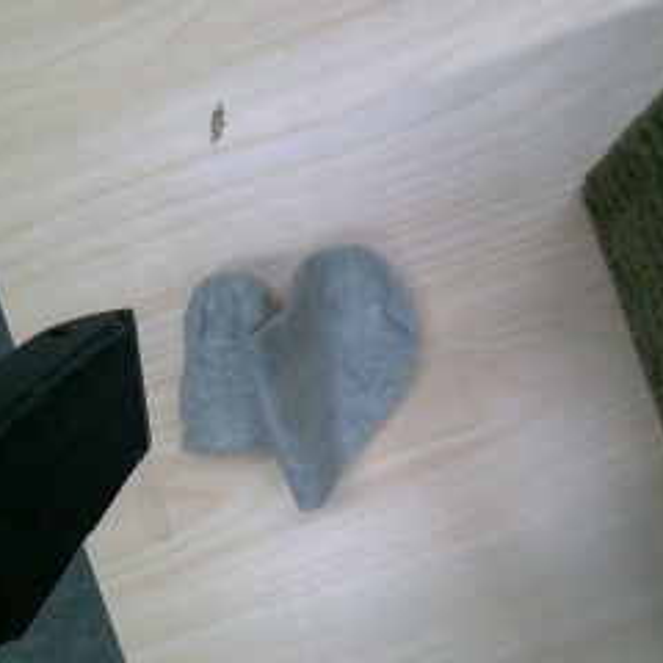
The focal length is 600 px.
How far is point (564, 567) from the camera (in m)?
0.240
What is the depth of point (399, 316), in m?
0.236
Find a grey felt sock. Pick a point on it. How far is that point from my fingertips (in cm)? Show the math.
Where the fingertips would meet: at (451, 342), depth ~ 11.2 cm
Grey felt sock: at (319, 366), depth ~ 23.2 cm
Ahead = object depth - fingertip depth = 23.2 - 11.2 = 12.0 cm
Right of the fingertips ~ -4.0 cm
Down from the fingertips ~ 1.1 cm
Distance = sqrt(ahead**2 + right**2 + down**2) = sqrt(12.0**2 + (-4.0)**2 + 1.1**2) = 12.7 cm
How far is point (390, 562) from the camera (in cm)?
24.2
